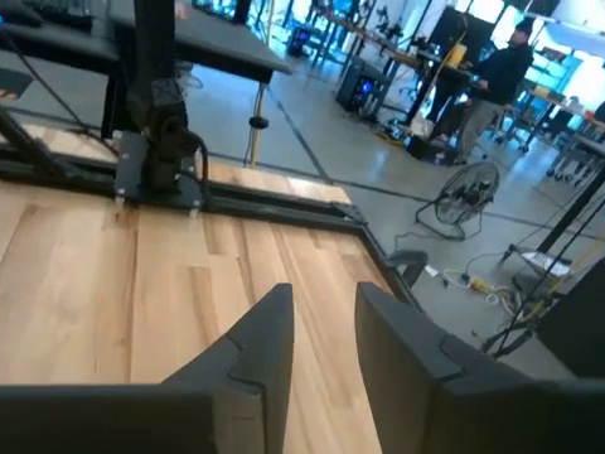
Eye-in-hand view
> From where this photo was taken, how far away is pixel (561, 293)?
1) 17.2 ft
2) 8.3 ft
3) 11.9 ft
2) 8.3 ft
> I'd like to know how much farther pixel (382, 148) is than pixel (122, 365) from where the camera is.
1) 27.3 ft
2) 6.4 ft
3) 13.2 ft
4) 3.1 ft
3) 13.2 ft
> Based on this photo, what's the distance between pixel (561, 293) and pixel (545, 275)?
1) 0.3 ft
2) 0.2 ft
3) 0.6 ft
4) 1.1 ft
3) 0.6 ft
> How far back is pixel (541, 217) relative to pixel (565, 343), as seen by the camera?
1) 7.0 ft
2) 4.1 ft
1) 7.0 ft
